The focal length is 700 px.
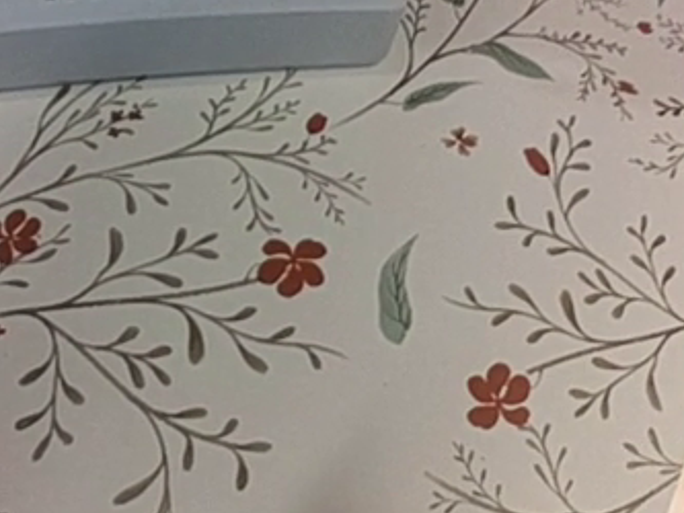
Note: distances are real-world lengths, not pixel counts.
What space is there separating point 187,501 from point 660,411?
0.127 m

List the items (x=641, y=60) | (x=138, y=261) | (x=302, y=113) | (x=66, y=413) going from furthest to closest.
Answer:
(x=641, y=60) > (x=302, y=113) > (x=138, y=261) > (x=66, y=413)

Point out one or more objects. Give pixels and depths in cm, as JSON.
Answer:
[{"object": "power strip", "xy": [126, 19], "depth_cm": 17.7}]

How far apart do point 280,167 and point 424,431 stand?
0.270 ft

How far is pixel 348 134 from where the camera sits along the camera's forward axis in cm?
20.5

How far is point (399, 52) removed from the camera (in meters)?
0.226

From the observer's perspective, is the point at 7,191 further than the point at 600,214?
No

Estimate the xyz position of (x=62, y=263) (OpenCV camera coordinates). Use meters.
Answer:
(-0.071, 0.002, 0.168)

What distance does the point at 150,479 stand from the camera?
14.8 cm

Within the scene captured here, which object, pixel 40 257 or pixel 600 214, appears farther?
pixel 600 214

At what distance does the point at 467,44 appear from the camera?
0.771 ft

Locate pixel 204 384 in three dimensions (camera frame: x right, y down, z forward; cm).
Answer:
(-3.2, 3.0, 16.1)

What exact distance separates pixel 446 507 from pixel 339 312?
0.055 metres

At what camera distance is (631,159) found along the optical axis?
0.223 meters

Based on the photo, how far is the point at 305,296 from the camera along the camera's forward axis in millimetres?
177

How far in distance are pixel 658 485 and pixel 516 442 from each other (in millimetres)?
44

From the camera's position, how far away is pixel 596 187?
214 millimetres

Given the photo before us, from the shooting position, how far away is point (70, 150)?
185 mm
